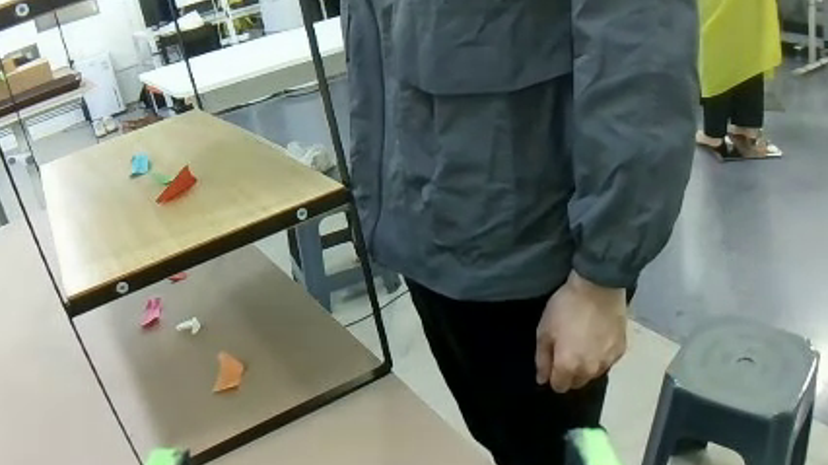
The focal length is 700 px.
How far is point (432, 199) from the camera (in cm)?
64.0
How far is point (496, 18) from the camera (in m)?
0.53
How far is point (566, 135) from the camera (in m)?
0.57
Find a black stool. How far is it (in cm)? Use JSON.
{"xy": [729, 376], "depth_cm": 104.9}
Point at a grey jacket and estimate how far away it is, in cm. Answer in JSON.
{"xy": [525, 63], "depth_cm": 53.9}
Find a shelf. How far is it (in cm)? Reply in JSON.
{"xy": [216, 209], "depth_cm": 49.5}
